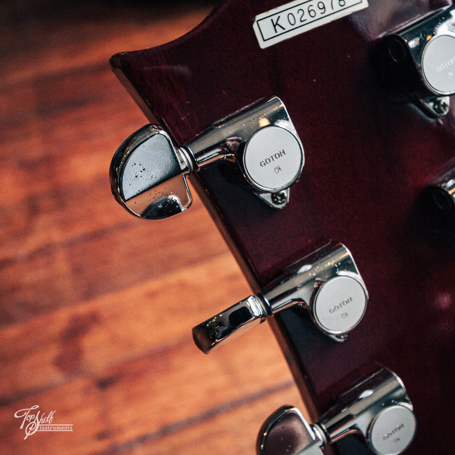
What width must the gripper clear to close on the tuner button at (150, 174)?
Around 2.0 centimeters

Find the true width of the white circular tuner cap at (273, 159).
Around 1.5 centimeters

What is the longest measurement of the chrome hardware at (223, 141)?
Around 4.4 centimeters

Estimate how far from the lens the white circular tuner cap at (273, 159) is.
Around 17.3 centimeters

